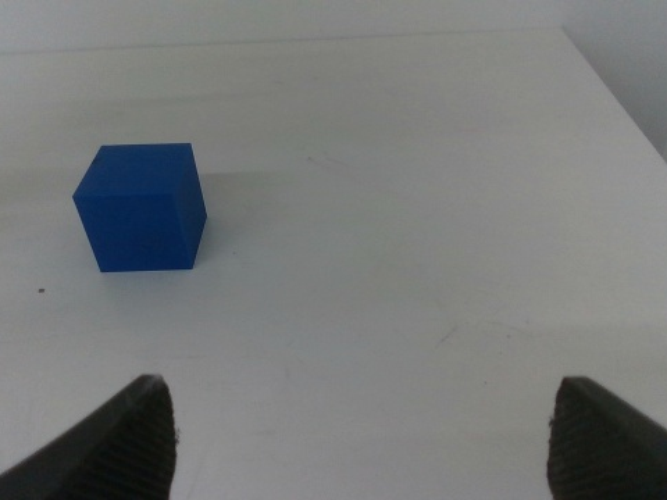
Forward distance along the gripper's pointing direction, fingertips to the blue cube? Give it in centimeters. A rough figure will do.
About 20 cm
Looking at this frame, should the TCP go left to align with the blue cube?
Yes
